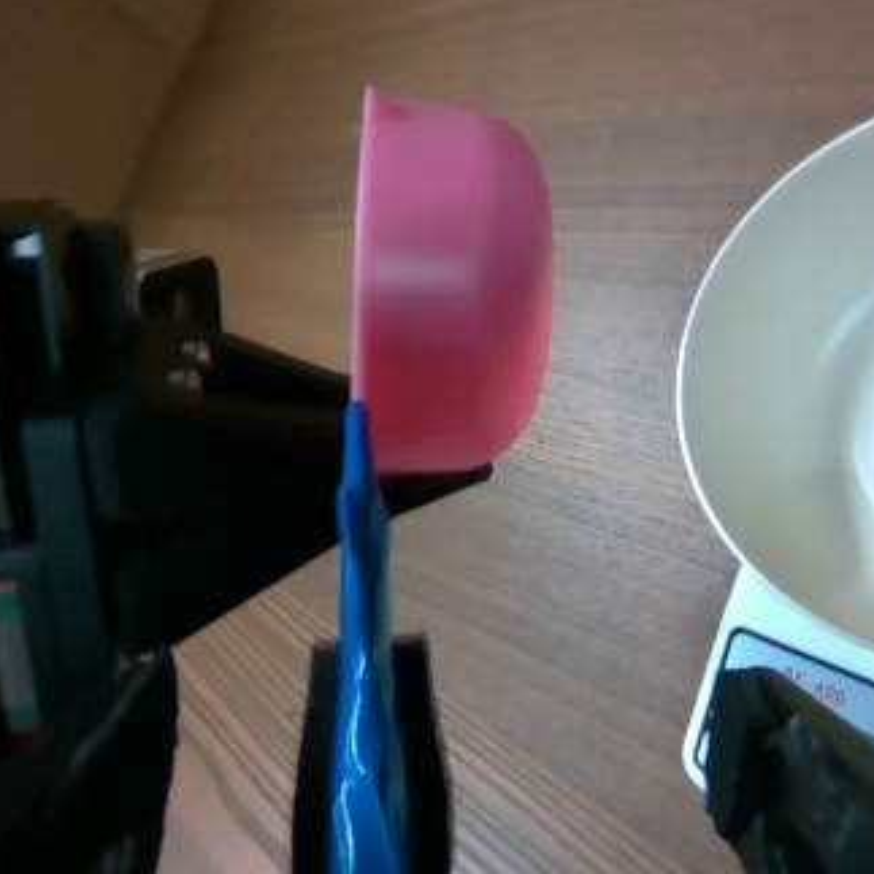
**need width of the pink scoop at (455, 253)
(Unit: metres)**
around 0.032 m

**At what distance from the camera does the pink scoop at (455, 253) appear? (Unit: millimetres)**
around 136 mm

